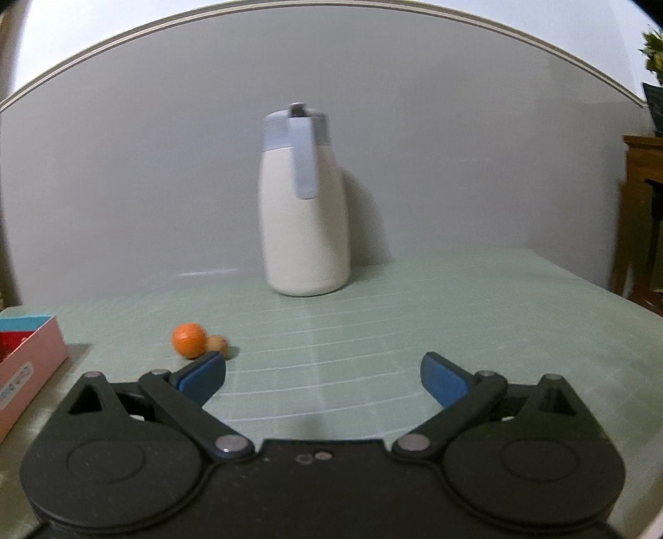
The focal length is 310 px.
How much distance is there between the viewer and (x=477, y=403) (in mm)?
71

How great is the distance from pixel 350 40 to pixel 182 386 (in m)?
0.62

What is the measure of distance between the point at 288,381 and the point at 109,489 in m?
0.24

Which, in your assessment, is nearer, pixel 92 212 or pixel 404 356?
pixel 404 356

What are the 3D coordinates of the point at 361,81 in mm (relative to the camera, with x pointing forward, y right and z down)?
(484, 69, -369)

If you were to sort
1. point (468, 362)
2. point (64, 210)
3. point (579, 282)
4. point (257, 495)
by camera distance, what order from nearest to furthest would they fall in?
point (257, 495) < point (468, 362) < point (579, 282) < point (64, 210)

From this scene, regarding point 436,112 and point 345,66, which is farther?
point 436,112

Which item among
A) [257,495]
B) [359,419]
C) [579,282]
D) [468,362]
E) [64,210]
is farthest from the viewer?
[64,210]

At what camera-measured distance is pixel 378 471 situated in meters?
0.05

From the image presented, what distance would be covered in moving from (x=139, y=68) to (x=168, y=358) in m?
0.56

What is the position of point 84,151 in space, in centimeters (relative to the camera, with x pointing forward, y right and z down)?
(45.6, -50.1, -26.9)

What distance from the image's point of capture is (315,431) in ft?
0.68

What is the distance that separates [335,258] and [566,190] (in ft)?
2.14

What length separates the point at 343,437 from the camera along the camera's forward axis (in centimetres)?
20.0

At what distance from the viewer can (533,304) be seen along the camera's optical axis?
36.2 centimetres

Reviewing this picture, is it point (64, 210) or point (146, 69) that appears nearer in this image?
point (146, 69)

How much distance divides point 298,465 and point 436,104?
63.6 cm

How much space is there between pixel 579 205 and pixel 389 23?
2.160 feet

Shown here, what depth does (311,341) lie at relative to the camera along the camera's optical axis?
33.4cm

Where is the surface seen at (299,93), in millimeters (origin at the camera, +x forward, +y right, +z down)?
(483, -45, -336)

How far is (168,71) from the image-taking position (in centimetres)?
43.6

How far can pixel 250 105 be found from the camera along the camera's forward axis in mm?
480

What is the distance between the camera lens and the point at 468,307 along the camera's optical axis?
37.9cm
